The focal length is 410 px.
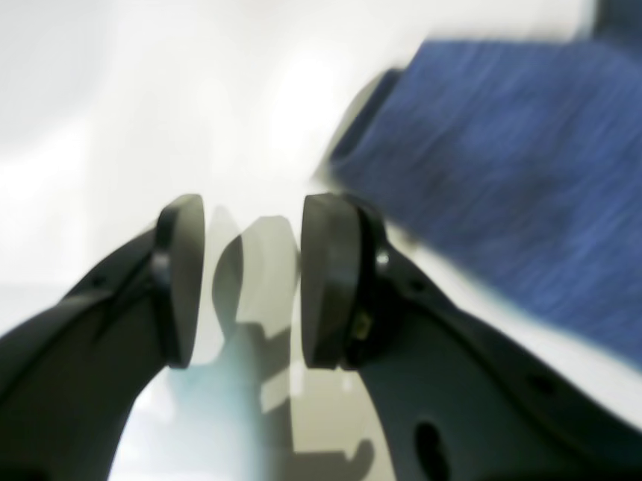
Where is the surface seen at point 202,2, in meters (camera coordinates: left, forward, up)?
(0.041, 0.137, 0.082)

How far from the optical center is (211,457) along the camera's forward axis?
0.443 feet

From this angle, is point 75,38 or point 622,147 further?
point 622,147

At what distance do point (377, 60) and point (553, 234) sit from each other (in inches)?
3.73

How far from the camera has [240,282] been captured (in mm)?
140

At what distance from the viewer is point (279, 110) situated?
145 mm

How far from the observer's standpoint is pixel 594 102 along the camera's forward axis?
0.171m

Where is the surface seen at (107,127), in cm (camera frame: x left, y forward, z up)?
(7.1, 12.7, 3.8)

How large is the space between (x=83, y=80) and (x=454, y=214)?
5.45 inches

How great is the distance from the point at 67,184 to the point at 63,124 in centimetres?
2.0

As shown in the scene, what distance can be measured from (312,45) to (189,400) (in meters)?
0.133

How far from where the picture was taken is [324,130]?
149 mm

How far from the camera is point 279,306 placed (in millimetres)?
144

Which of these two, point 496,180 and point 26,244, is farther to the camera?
point 496,180

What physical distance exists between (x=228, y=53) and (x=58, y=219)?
8.1cm

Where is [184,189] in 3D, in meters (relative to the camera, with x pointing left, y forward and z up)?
(0.047, 0.134, 0.017)

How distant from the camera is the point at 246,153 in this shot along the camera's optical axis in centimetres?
14.1

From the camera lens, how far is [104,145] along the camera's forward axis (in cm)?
12.7

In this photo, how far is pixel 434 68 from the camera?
15.7 cm

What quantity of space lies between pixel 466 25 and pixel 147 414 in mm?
185
